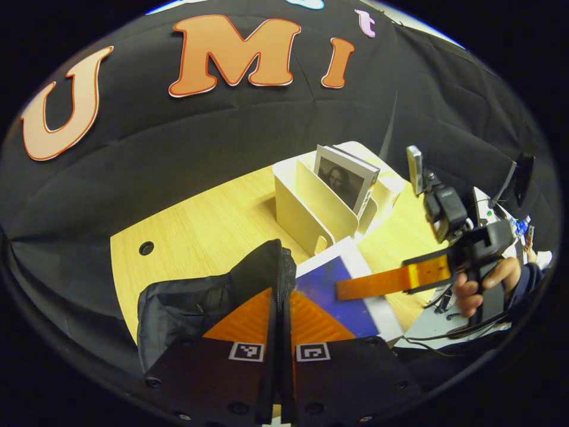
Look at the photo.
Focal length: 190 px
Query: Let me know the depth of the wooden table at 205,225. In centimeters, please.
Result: roughly 51.4 cm
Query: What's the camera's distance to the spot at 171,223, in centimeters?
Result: roughly 51.1 cm
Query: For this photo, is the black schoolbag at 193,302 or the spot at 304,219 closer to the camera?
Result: the black schoolbag at 193,302
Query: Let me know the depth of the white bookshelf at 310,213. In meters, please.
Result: roughly 0.373 m
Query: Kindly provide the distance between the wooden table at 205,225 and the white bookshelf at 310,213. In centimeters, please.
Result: roughly 31.7 cm
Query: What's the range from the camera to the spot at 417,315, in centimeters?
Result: roughly 32.6 cm
